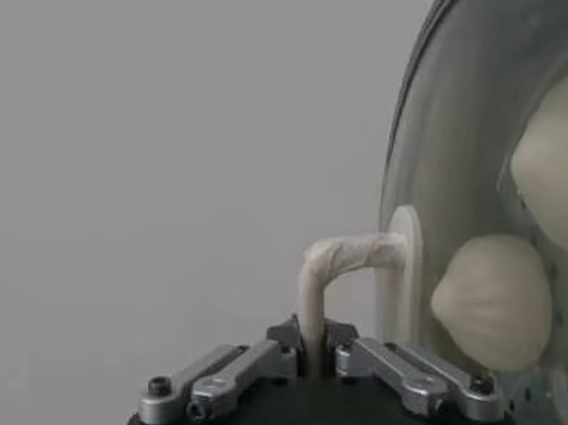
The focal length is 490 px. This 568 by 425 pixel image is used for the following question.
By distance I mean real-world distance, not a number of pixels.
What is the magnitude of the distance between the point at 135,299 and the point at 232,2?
0.964ft

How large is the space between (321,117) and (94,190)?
0.224 meters

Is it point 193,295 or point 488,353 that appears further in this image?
point 193,295

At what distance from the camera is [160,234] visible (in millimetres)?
460

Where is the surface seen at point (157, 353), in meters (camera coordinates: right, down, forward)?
(-0.121, 0.135, 0.467)

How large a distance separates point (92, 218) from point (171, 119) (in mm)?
119

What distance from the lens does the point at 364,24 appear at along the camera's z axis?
46.2cm

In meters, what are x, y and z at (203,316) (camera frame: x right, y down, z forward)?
(-0.077, 0.100, 0.468)

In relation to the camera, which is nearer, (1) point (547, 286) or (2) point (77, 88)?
(1) point (547, 286)

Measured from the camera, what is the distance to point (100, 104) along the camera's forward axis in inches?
17.73

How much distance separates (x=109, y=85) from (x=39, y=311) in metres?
0.223

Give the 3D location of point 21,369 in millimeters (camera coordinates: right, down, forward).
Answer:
(-250, 149, 458)

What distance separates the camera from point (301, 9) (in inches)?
18.03

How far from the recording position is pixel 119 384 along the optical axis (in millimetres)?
466

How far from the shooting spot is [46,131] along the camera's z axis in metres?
0.448

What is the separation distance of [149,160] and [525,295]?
13.44 inches

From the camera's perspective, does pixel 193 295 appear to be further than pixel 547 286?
Yes

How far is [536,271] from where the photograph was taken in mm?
236

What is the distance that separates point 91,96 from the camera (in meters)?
0.450

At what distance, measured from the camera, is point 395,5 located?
1.518 feet

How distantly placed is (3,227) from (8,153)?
0.069 meters
